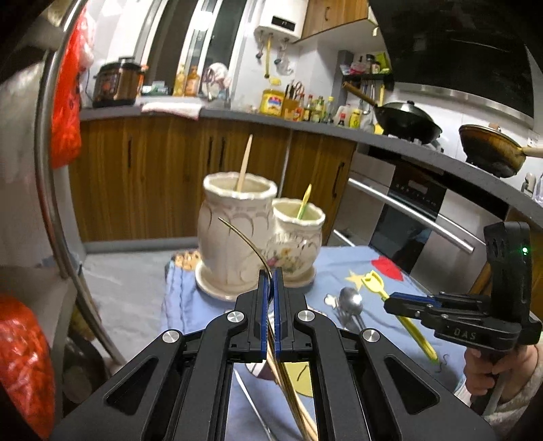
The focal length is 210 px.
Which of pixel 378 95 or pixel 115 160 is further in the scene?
pixel 378 95

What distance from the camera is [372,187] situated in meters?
0.659

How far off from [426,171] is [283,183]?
81.3 centimetres

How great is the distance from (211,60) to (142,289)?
1.678 meters

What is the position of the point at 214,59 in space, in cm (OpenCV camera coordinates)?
(-46.3, -132.9, 125.1)

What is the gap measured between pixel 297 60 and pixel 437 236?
1669 mm

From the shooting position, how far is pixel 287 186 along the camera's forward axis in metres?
1.165

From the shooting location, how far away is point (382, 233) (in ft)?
2.097

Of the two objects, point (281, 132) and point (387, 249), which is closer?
point (387, 249)

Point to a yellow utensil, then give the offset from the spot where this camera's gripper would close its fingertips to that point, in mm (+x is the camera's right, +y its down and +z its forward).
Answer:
(304, 202), offset (50, -68, 182)

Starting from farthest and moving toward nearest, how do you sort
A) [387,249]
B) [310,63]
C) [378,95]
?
[310,63] > [378,95] > [387,249]

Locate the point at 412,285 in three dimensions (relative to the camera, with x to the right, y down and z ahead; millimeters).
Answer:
(295, 127, 355)

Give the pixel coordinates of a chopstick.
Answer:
[245, 163]

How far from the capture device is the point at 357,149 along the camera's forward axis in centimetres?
72.5

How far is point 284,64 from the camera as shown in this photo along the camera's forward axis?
4.335ft

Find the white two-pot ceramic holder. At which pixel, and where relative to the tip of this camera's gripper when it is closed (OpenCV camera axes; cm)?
(258, 237), offset (-1.4, -2.0, 9.4)

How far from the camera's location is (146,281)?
34.26 inches

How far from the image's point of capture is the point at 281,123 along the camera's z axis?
3.326 feet

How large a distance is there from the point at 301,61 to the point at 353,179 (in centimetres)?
128.3

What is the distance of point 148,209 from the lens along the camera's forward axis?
942mm
